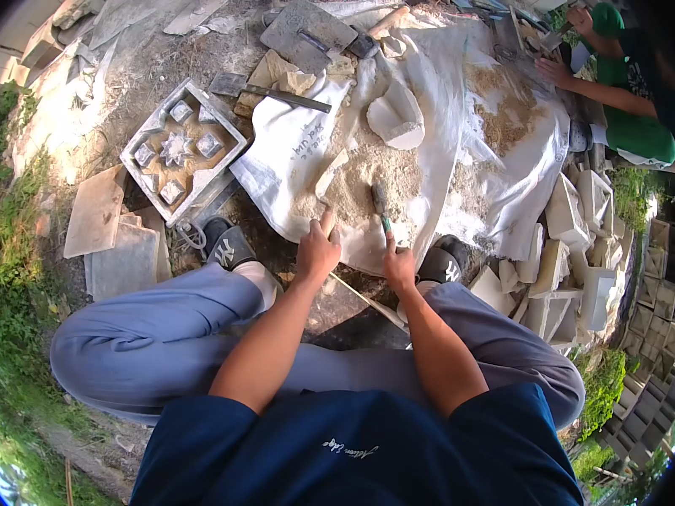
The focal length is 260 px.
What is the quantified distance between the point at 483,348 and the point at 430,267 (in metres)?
0.24

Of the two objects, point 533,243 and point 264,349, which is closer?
point 264,349

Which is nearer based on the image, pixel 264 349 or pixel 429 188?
pixel 264 349

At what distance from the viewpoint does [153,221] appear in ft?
1.76

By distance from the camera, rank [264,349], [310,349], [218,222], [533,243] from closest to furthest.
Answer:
[264,349] → [310,349] → [218,222] → [533,243]

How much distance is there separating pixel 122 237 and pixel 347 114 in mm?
648

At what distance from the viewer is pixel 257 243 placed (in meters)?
0.61

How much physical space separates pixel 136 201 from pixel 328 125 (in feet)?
1.80

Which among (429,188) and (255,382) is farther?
(429,188)

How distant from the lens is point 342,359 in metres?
0.47

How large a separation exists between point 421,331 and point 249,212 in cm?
45.7

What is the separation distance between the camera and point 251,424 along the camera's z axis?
0.710 feet

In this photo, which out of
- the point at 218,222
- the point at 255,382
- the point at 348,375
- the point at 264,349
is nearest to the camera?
the point at 255,382

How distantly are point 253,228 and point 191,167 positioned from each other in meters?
0.21

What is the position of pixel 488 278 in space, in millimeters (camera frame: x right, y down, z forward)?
(435, 69, 656)

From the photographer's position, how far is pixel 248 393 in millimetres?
274

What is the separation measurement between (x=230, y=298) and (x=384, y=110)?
0.53 metres

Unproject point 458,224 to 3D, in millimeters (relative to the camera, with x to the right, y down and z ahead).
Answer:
(316, -77, 628)

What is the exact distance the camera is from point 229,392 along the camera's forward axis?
26.3 cm

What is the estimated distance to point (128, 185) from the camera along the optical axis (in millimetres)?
536

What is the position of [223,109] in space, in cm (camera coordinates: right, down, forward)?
(-27.0, -35.2, 51.5)

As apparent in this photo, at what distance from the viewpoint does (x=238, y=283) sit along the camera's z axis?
0.47 meters

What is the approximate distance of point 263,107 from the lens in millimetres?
472
